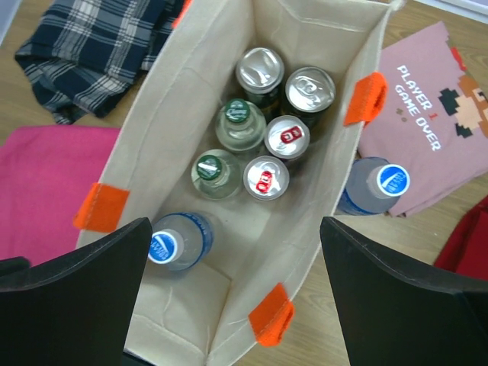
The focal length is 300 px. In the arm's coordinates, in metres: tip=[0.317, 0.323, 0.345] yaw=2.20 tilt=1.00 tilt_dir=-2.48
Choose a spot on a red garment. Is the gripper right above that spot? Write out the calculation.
Red garment: at (463, 255)
Where the gripper would land: (254, 224)
Offset right in the picture ≈ 0.304 m
Offset up in the picture ≈ -0.050 m
Picture right, in the arm's axes = (cos(yaw), sin(yaw)) = (cos(2.20), sin(2.20)) = (-0.589, 0.808)
Picture up, in the arm's axes = (-sin(yaw), cos(yaw)) = (-0.808, -0.589)
Move = offset right * picture right + offset up * picture up = 0.304 * (-0.589, 0.808) + (-0.050) * (-0.808, -0.589) = (-0.139, 0.275) m
Goal = tip + move = (0.317, 0.323) + (-0.139, 0.275) = (0.178, 0.598) m
Length of the move = sqrt((-0.139)^2 + 0.275^2) = 0.308 m
Lined up (within 0.02 m)? 0.308 >= 0.02, so no
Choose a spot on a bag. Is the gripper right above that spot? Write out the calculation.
Bag: at (191, 318)
Where the gripper would land: (254, 224)
Offset right in the picture ≈ -0.052 m
Offset up in the picture ≈ -0.086 m
Picture right, in the arm's axes = (cos(yaw), sin(yaw)) = (cos(2.20), sin(2.20)) = (-0.589, 0.808)
Picture up, in the arm's axes = (-sin(yaw), cos(yaw)) = (-0.808, -0.589)
Move = offset right * picture right + offset up * picture up = -0.052 * (-0.589, 0.808) + (-0.086) * (-0.808, -0.589) = (0.100, 0.009) m
Goal = tip + move = (0.317, 0.323) + (0.100, 0.009) = (0.417, 0.332) m
Length of the move = sqrt(0.100^2 + 0.009^2) = 0.100 m
Lined up (within 0.02 m)? 0.100 >= 0.02, so no
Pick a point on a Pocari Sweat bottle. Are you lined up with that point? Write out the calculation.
Pocari Sweat bottle: at (377, 183)
Where the gripper would land: (254, 224)
Offset right in the picture ≈ 0.116 m
Offset up in the picture ≈ 0.034 m
Picture right, in the arm's axes = (cos(yaw), sin(yaw)) = (cos(2.20), sin(2.20)) = (-0.589, 0.808)
Picture up, in the arm's axes = (-sin(yaw), cos(yaw)) = (-0.808, -0.589)
Move = offset right * picture right + offset up * picture up = 0.116 * (-0.589, 0.808) + 0.034 * (-0.808, -0.589) = (-0.096, 0.074) m
Goal = tip + move = (0.317, 0.323) + (-0.096, 0.074) = (0.221, 0.397) m
Length of the move = sqrt((-0.096)^2 + 0.074^2) = 0.121 m
Lined up (within 0.02 m)? 0.121 >= 0.02, so no
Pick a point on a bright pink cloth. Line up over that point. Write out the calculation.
Bright pink cloth: at (51, 164)
Where the gripper would land: (254, 224)
Offset right in the picture ≈ -0.317 m
Offset up in the picture ≈ 0.096 m
Picture right, in the arm's axes = (cos(yaw), sin(yaw)) = (cos(2.20), sin(2.20)) = (-0.589, 0.808)
Picture up, in the arm's axes = (-sin(yaw), cos(yaw)) = (-0.808, -0.589)
Move = offset right * picture right + offset up * picture up = -0.317 * (-0.589, 0.808) + 0.096 * (-0.808, -0.589) = (0.109, -0.313) m
Goal = tip + move = (0.317, 0.323) + (0.109, -0.313) = (0.426, 0.010) m
Length of the move = sqrt(0.109^2 + (-0.313)^2) = 0.331 m
Already lined up (within 0.02 m)? 0.331 >= 0.02, so no
